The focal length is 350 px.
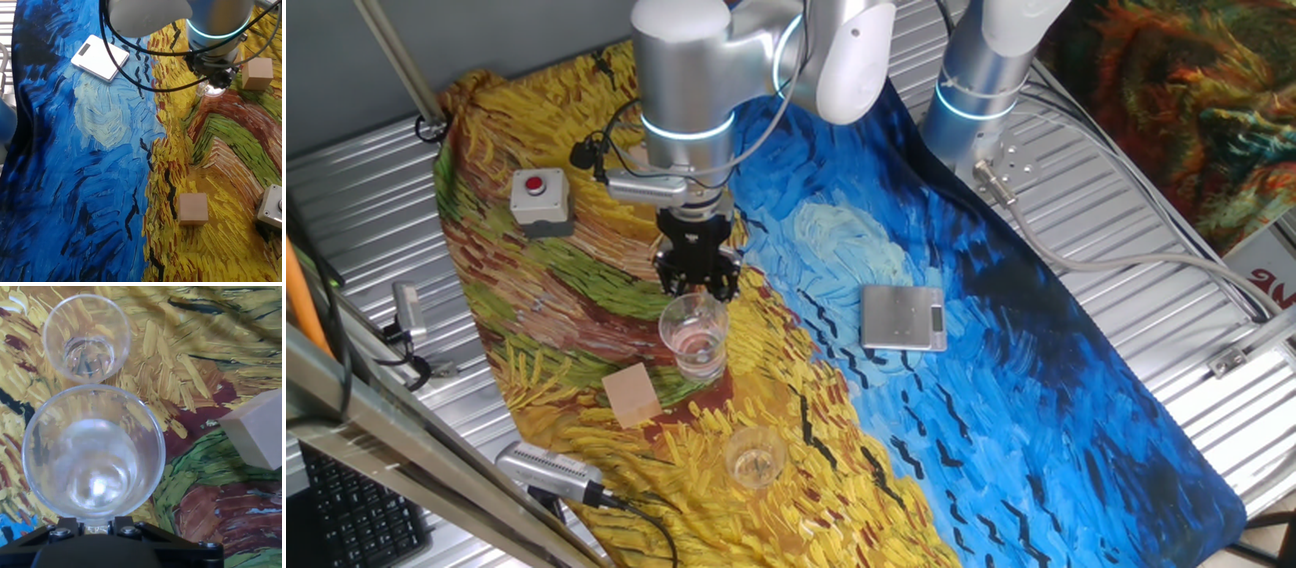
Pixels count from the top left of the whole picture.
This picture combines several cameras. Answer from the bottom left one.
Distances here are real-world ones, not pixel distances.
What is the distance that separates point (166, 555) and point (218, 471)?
0.288 m

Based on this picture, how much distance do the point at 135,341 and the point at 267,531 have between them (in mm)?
255

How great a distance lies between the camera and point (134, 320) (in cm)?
39.2

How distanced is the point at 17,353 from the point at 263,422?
0.262 m

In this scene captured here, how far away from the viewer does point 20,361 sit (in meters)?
0.376

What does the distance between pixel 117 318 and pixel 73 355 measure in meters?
0.063

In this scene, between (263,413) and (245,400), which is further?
(245,400)

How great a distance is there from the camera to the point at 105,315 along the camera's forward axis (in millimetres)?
385

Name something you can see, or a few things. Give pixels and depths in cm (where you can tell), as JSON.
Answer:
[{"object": "tumbler", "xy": [86, 339], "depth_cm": 38.3}, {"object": "cups", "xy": [94, 462]}]

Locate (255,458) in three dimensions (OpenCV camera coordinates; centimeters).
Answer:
(11.4, 3.2, 37.3)

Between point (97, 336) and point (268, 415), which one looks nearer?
point (268, 415)

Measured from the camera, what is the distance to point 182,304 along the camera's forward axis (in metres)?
0.398

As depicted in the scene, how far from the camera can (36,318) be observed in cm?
38.0

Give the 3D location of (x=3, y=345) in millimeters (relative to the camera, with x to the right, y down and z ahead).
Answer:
(-150, -90, 374)

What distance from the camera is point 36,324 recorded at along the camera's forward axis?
0.379m

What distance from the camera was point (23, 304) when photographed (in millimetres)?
378

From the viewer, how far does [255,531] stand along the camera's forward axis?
410 millimetres

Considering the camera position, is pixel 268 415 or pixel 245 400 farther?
pixel 245 400
